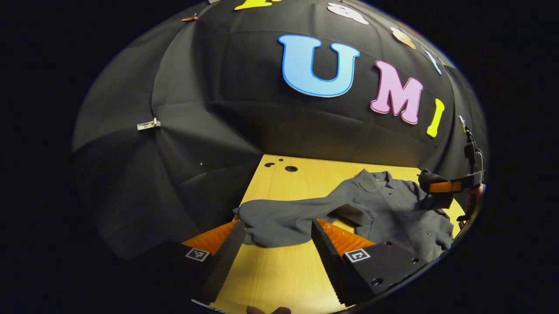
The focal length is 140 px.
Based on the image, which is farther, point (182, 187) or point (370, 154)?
point (370, 154)

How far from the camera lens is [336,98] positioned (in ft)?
1.56

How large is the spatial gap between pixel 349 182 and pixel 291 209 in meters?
0.29

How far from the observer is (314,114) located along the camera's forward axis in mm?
530

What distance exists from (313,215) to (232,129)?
1.666 ft

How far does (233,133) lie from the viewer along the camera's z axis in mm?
599

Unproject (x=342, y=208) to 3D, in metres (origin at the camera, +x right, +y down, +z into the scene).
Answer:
(0.159, 0.140, 0.308)

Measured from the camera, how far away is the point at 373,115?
0.50 metres

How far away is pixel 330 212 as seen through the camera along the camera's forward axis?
335 mm

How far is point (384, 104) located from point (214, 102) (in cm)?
74.6

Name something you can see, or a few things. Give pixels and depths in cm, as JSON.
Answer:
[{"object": "free sleeve", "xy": [279, 218], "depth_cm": 30.0}]

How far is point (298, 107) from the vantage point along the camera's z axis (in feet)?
1.70

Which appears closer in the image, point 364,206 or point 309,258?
point 309,258

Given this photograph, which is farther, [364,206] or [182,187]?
[182,187]

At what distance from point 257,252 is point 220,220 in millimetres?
474

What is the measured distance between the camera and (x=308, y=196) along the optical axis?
1.356 feet

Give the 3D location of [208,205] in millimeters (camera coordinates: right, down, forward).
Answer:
(-327, 243, 562)

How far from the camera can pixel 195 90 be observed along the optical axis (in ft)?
1.40
